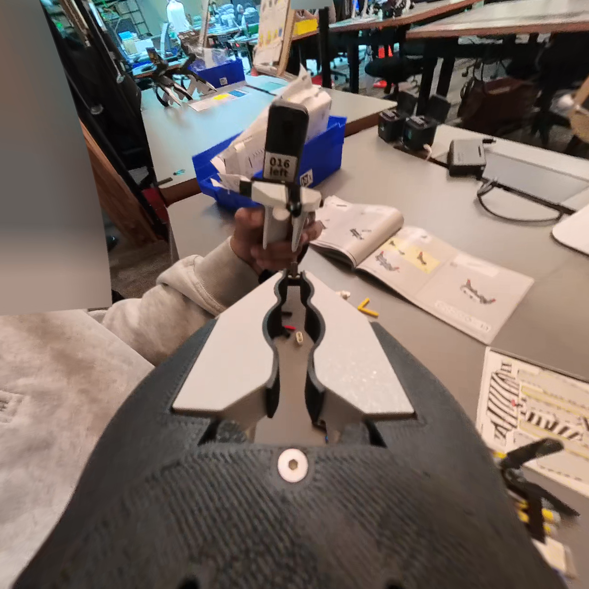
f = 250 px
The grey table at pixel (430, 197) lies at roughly 47.2 cm from the camera.
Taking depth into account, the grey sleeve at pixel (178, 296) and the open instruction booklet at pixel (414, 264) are 33.0 cm apart.
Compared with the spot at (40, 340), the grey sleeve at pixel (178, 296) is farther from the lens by 12.4 cm.
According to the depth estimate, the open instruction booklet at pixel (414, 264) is 35.7 cm from the camera.
